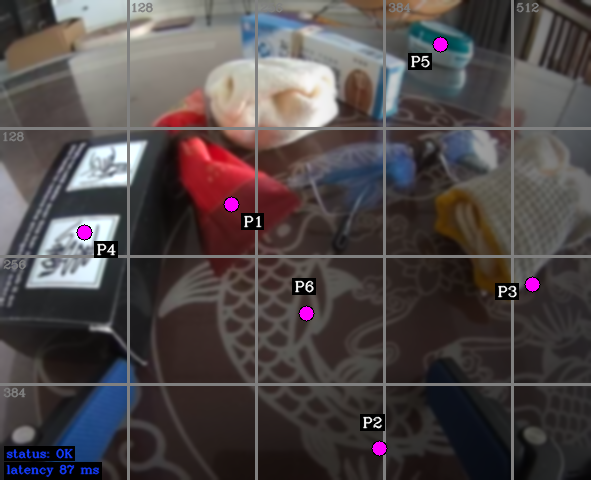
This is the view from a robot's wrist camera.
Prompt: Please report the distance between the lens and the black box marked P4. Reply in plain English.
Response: It's roughly 10.7 cm from the lens.

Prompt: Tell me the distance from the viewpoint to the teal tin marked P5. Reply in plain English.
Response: That's 28.9 cm.

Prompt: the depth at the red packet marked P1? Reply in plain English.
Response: Close to 13.2 cm.

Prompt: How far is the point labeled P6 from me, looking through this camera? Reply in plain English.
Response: Maybe 13.1 cm.

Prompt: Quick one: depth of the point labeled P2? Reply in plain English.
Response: Estimated at 9.7 cm.

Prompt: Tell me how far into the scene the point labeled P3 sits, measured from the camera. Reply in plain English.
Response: Its depth is about 14.0 cm.

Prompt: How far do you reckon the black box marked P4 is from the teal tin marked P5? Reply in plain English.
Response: roughly 36.0 cm

